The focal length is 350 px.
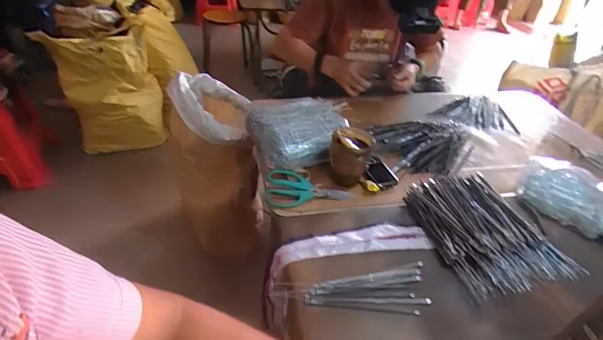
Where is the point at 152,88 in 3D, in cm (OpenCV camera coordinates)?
(-68.2, -37.5, 162.5)

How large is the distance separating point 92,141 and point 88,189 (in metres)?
0.301

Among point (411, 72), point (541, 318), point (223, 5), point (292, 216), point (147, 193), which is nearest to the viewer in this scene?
point (541, 318)

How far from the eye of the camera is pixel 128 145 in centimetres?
163.3

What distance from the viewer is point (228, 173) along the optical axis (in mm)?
1135

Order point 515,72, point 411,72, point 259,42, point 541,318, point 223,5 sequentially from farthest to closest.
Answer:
point 223,5 > point 259,42 > point 515,72 > point 411,72 > point 541,318

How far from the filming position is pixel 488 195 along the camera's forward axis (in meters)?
0.727

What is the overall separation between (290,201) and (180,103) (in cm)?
53.7

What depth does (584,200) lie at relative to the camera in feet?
2.354

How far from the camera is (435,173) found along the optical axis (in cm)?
83.1

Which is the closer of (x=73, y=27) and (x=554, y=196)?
(x=554, y=196)

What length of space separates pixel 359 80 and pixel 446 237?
500mm

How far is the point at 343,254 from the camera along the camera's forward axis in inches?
24.05

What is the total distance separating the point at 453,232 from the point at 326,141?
30.5 cm

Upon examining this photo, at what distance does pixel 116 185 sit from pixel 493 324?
174.4 centimetres

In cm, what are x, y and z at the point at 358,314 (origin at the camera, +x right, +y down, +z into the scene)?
(8.4, 21.4, 52.6)

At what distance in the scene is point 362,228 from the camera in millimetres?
647

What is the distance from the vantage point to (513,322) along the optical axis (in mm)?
528

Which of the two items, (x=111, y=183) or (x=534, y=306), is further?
(x=111, y=183)

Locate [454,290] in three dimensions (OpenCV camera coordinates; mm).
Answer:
(246, 194, 571)

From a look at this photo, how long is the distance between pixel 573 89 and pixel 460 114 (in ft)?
2.262

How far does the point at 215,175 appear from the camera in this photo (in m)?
1.150

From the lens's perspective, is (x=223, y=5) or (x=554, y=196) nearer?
(x=554, y=196)
